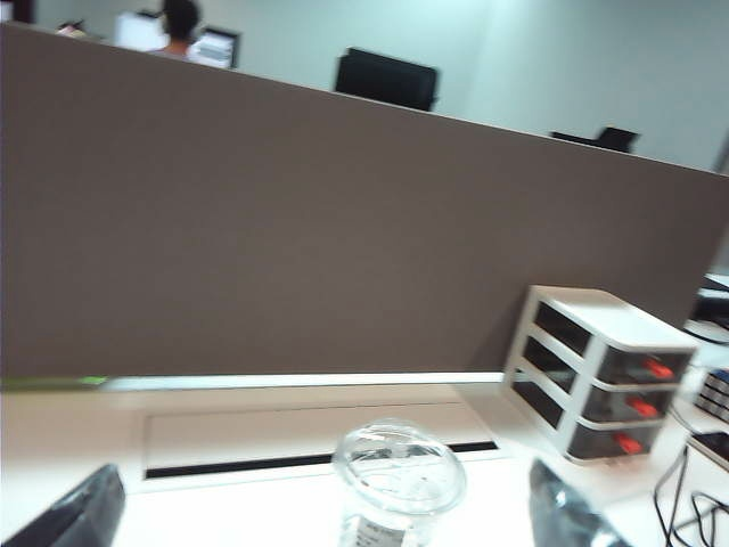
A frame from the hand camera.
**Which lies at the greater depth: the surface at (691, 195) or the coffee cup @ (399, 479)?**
surface at (691, 195)

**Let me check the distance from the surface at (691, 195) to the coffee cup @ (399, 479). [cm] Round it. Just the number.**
61

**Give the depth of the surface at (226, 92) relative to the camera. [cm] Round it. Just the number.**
48

